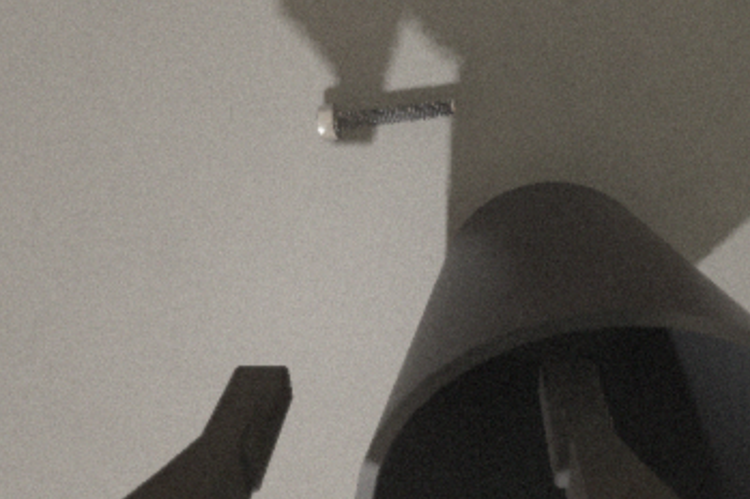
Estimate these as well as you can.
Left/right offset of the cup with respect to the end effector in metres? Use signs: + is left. -0.064
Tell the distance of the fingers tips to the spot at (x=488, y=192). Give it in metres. 0.063
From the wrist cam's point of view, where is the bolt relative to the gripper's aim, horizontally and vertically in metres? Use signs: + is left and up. (0.012, 0.041)
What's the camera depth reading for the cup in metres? 0.159
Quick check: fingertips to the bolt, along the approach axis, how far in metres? 0.052
